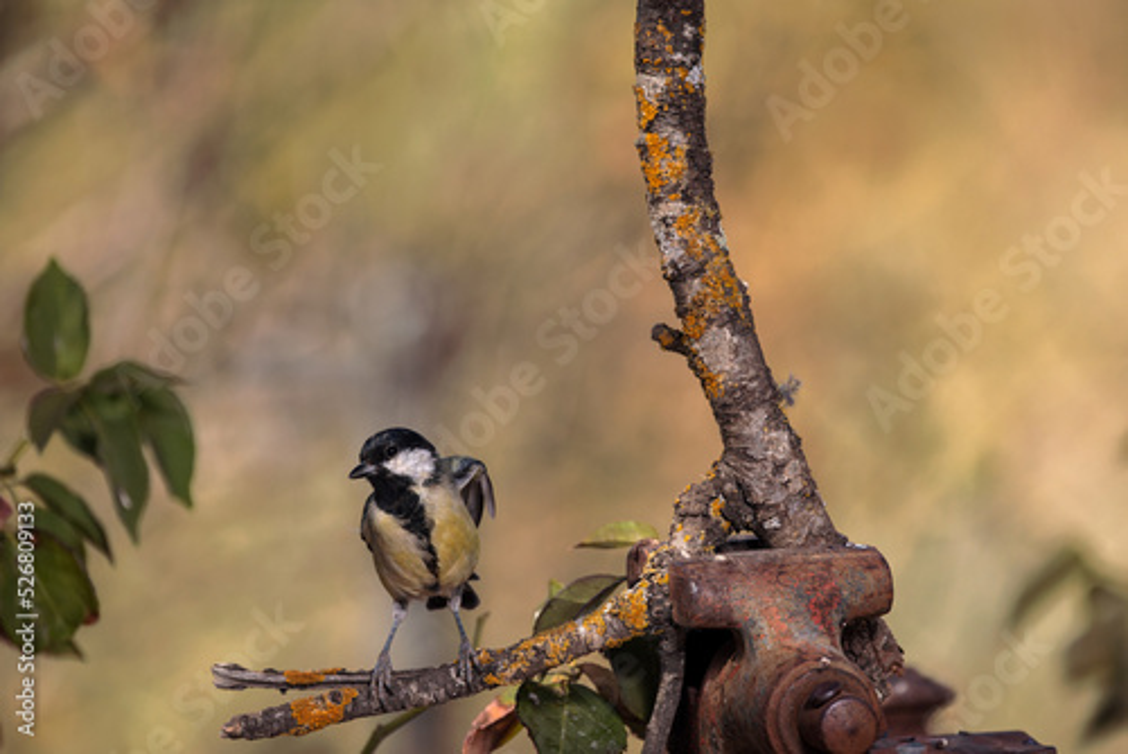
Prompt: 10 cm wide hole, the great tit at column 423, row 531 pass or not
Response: Yes.

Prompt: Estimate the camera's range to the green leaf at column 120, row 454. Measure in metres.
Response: The depth is 0.853 m.

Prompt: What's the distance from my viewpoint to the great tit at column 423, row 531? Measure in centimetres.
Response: Depth: 87.4 cm.

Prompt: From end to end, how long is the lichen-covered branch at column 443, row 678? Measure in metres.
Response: 0.182 m end to end.

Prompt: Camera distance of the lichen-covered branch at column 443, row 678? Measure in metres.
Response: Approximately 0.828 m.

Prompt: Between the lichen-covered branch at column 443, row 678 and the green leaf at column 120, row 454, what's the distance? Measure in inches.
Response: It comes to 6.4 in.

